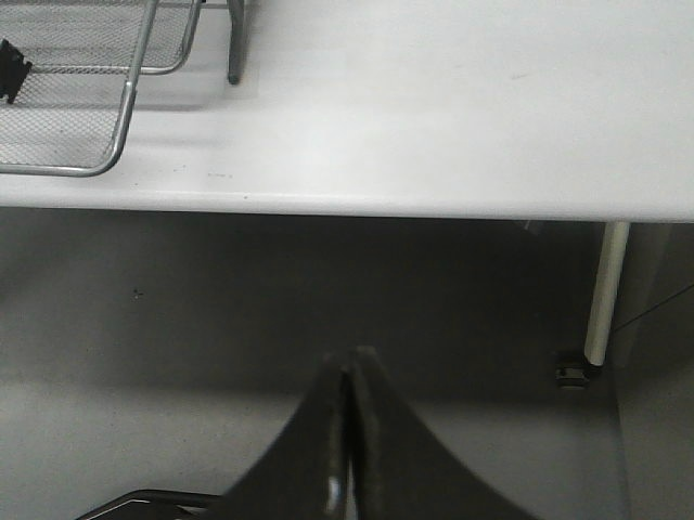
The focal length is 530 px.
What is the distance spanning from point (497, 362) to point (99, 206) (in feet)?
2.889

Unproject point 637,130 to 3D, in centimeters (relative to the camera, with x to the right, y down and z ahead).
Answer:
(23.5, -9.4, 43.1)

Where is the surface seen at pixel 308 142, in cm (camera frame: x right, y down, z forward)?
(-2.9, -8.7, 44.2)

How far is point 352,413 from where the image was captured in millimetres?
89

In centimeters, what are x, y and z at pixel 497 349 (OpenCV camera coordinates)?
(31.8, 21.1, 111.1)

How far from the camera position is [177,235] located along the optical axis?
125.0 cm

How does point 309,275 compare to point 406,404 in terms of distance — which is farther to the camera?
point 309,275

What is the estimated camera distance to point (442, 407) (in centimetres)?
107.5

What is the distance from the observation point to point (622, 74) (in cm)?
45.3

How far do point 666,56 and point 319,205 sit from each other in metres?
0.323

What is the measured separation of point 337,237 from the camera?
122.7cm

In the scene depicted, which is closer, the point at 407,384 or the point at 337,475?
the point at 337,475

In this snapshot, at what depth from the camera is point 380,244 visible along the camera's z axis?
121.6cm

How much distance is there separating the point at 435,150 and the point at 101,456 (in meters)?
0.983

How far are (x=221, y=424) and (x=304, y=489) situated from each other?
43.43 inches

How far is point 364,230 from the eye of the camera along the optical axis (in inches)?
48.46

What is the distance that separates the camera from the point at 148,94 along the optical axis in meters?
0.470

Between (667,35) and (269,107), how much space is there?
351mm

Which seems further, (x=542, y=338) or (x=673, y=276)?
(x=542, y=338)

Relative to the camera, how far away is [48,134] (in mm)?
459

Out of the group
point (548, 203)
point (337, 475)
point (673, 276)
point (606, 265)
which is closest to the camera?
point (337, 475)

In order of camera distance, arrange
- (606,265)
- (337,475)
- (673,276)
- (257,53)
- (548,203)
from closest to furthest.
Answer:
(337,475)
(548,203)
(257,53)
(673,276)
(606,265)

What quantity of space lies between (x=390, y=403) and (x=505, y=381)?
1074mm
